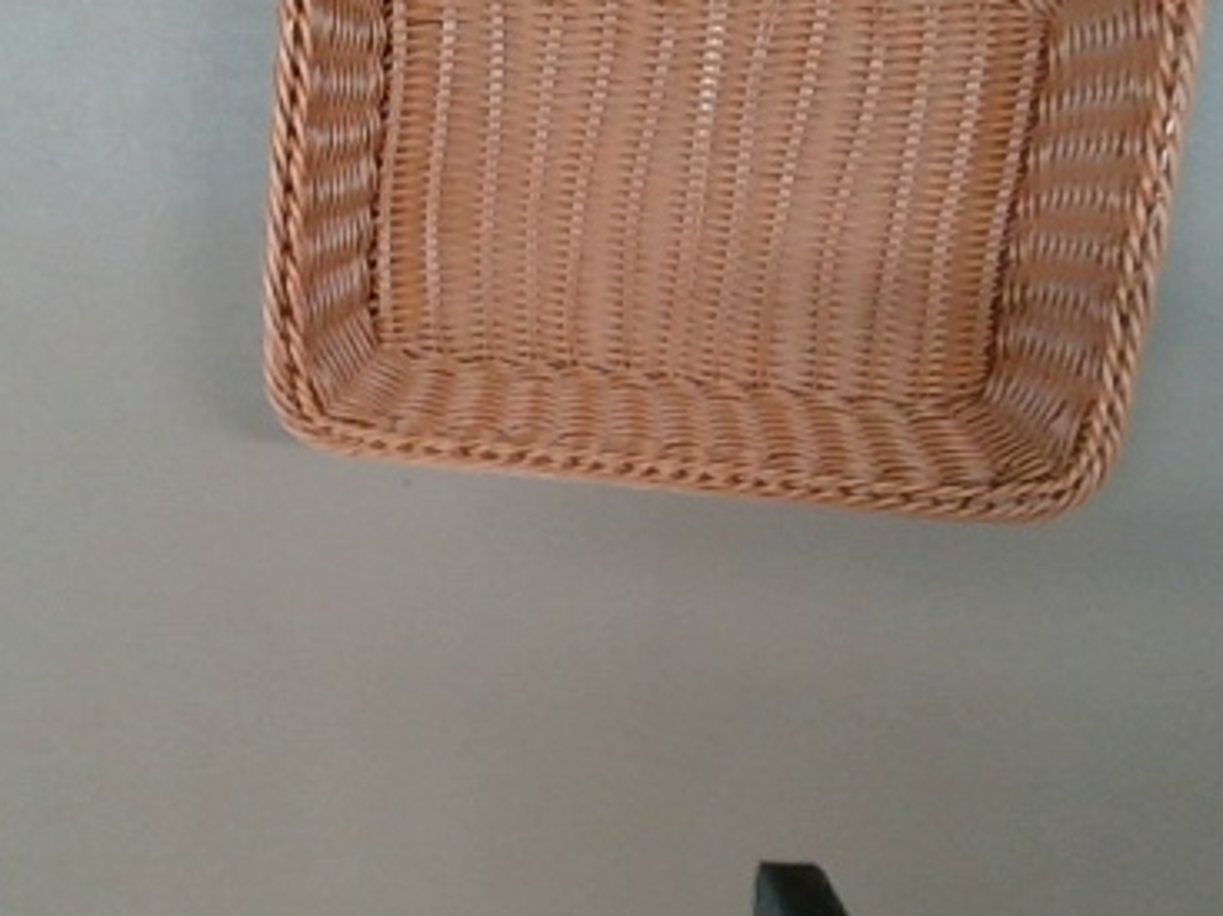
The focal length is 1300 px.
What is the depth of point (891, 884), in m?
0.626
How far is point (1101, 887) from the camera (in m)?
0.623
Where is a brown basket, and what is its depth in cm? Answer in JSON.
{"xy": [718, 164], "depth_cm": 55.5}
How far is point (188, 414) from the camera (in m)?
0.589
